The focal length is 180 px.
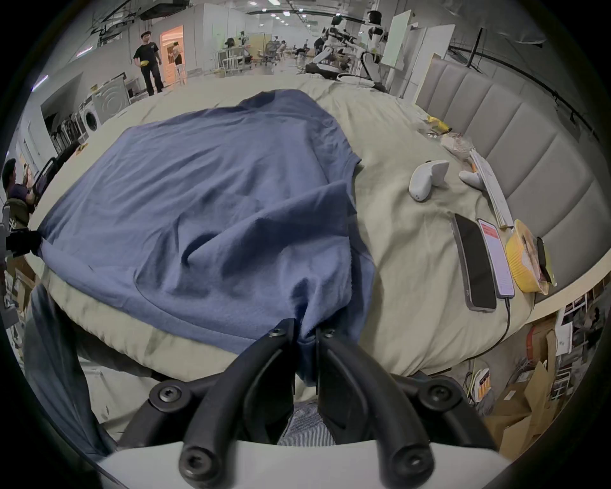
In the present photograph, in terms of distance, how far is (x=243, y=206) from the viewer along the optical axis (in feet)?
0.634

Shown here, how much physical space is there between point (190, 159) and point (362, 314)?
318 millimetres

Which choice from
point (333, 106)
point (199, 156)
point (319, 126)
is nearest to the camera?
point (199, 156)

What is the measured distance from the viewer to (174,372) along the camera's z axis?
4.16 inches

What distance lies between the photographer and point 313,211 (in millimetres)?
147

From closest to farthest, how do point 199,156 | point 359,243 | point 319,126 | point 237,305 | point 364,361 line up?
1. point 364,361
2. point 237,305
3. point 359,243
4. point 199,156
5. point 319,126

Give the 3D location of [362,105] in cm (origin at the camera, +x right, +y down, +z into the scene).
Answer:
(18.1, -44.6, 45.1)

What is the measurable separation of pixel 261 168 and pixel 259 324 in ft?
0.654

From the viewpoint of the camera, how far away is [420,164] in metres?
0.306

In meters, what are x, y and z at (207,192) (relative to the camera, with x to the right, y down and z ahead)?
(-0.123, -0.066, 0.200)

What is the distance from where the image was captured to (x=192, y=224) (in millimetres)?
172

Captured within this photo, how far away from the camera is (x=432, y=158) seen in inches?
13.27

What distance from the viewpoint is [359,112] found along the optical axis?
409mm

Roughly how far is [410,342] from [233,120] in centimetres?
47.3

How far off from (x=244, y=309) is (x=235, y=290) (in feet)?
0.062

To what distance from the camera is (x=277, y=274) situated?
0.471 ft

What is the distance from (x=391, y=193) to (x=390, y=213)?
0.147ft

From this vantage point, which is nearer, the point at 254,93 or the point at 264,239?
the point at 264,239

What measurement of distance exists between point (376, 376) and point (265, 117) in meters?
0.433

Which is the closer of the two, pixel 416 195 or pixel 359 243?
pixel 359 243

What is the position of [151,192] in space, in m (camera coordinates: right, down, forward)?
(-0.223, -0.075, 0.192)

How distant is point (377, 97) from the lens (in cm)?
58.1

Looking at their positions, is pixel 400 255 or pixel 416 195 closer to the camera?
pixel 400 255
